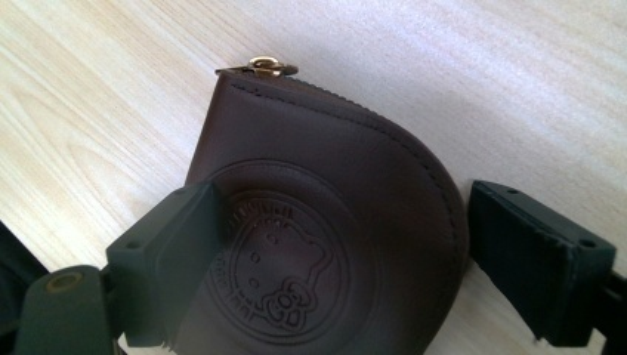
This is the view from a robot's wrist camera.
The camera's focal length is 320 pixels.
How far off is the pouch @ (326, 228) from whoever took this picture? Answer: ~8.5 centimeters
How far off is point (212, 113) from whoever took this picture? Answer: ~9.2 centimeters
How far off is point (620, 129) from whoever took this picture? Answer: ~8.3 centimeters
How far off is point (481, 95) from whoever took this picture? Answer: ~9.2 centimeters
How far off is point (61, 266) from whoever took this picture? Answer: ~16.6 centimeters
How far off is point (536, 243) from whoever took this picture? Answer: ~6.6 centimeters
How far away from the viewer does point (327, 253) sit? Answer: ~8.6 centimeters
distance the pouch @ (326, 228) and point (373, 150) Answer: ~2.4 centimeters
